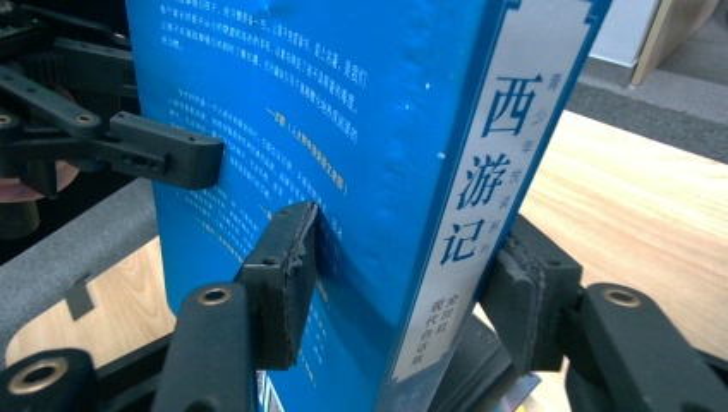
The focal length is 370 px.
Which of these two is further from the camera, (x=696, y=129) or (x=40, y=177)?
(x=696, y=129)

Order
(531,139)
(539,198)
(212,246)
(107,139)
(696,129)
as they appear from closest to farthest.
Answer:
(531,139) → (107,139) → (212,246) → (539,198) → (696,129)

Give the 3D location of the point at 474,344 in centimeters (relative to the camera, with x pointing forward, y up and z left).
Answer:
(20.8, -7.8, -6.3)

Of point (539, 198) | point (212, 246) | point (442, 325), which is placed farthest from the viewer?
point (539, 198)

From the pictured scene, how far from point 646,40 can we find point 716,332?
1345 millimetres

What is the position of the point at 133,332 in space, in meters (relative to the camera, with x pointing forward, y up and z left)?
(0.346, -0.118, 0.215)

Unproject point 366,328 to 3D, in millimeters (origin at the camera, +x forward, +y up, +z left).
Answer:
(88, -29, -1)

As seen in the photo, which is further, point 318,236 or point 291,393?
point 291,393

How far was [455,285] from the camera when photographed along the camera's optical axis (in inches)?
3.16

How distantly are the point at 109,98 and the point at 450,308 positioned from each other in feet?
0.67

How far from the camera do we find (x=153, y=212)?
1.39 m

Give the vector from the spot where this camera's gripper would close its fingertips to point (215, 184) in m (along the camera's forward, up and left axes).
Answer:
(0.049, 0.016, 0.073)

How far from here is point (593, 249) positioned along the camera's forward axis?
309 mm

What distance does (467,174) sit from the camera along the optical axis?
63 millimetres

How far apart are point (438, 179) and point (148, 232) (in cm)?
148.8

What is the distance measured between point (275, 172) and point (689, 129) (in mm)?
1465

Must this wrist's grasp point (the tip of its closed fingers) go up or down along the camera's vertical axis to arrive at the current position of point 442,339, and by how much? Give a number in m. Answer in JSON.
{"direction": "down", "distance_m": 0.026}

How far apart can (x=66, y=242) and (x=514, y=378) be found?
1.67 m

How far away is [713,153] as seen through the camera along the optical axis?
3.479 ft

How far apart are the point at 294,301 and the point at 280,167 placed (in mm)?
45

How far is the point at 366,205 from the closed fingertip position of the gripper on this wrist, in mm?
37

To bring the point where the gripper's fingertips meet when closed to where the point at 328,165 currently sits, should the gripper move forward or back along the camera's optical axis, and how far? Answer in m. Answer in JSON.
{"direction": "back", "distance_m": 0.027}

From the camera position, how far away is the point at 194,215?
0.621ft

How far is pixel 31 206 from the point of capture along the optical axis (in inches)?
8.00

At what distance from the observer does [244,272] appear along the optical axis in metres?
0.07

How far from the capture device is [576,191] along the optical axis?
35.1cm

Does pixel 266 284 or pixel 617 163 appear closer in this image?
pixel 266 284
